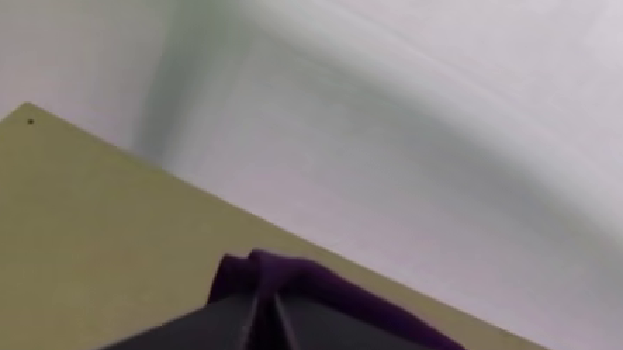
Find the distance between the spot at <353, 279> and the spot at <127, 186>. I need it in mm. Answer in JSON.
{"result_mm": 235}
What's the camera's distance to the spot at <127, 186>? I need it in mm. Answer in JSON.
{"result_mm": 420}
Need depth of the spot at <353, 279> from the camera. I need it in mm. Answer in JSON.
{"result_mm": 471}
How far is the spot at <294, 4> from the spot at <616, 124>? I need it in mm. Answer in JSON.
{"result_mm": 386}
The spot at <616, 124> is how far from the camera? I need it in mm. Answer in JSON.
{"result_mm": 481}
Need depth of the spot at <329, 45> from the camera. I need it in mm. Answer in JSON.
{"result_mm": 476}
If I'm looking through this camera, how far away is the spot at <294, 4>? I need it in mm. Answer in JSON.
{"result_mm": 455}
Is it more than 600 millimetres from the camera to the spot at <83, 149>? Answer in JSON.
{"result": false}
